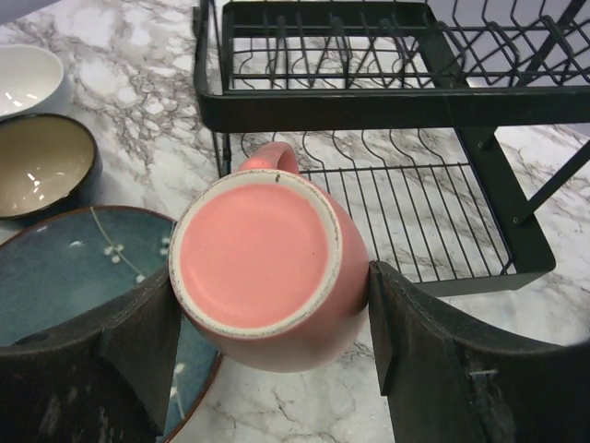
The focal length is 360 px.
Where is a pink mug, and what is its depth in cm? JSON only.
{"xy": [269, 258], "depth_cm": 11.4}
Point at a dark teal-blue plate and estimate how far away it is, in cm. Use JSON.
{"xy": [83, 257], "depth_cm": 30.8}
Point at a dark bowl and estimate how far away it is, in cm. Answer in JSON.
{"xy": [50, 157], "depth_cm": 36.7}
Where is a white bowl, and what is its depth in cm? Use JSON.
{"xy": [33, 78], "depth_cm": 41.5}
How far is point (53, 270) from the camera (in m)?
0.300
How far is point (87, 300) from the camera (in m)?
0.293
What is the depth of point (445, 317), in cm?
8.7
